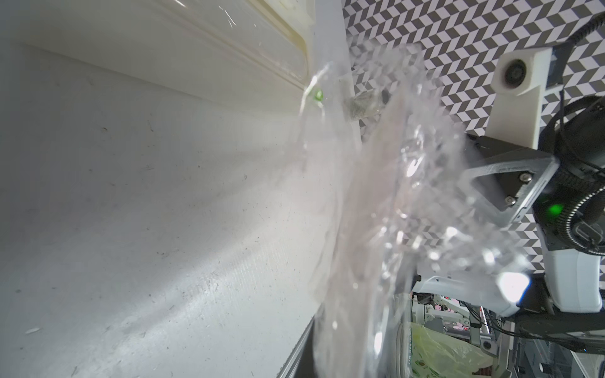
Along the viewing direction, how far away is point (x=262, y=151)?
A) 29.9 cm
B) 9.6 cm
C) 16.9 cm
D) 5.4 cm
A
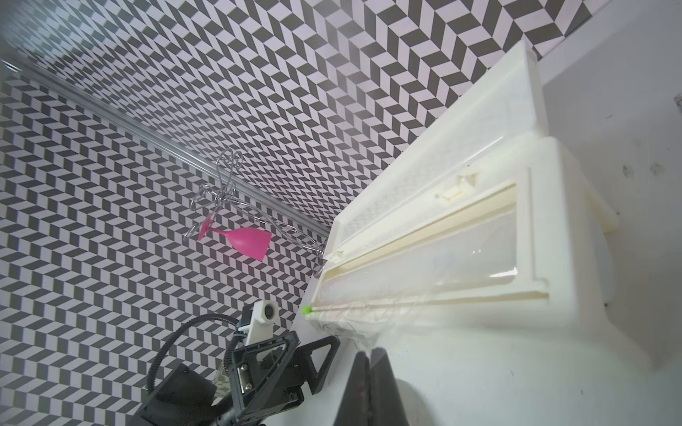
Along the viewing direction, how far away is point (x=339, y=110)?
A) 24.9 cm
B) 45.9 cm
B
